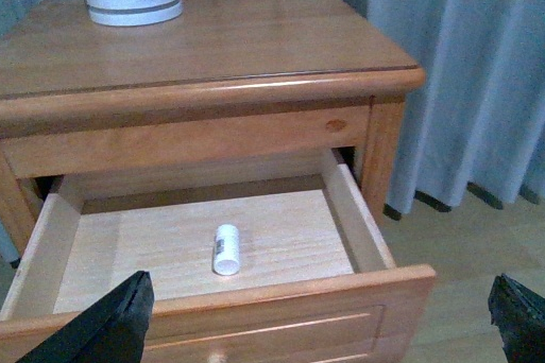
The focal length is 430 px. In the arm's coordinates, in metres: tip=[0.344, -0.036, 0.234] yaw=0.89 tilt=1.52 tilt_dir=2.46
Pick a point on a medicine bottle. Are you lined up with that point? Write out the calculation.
Medicine bottle: at (226, 249)
Spot straight below the gripper: below the image
Gap right in the image: about -0.067 m
Gap up in the image: about 0.286 m
Image right, in the arm's axes = (cos(yaw), sin(yaw)) = (cos(0.89), sin(0.89)) = (0.629, 0.777)
Image up, in the arm's axes = (-sin(yaw), cos(yaw)) = (-0.777, 0.629)
Move = gap right * image right + gap up * image up = -0.067 * (0.629, 0.777) + 0.286 * (-0.777, 0.629) = (-0.264, 0.128) m
Goal = tip + move = (0.344, -0.036) + (-0.264, 0.128) = (0.080, 0.092) m
Distance to move = sqrt((-0.264)^2 + 0.128^2) = 0.293 m
Lined up (within 0.02 m)? 0.293 >= 0.02, so no
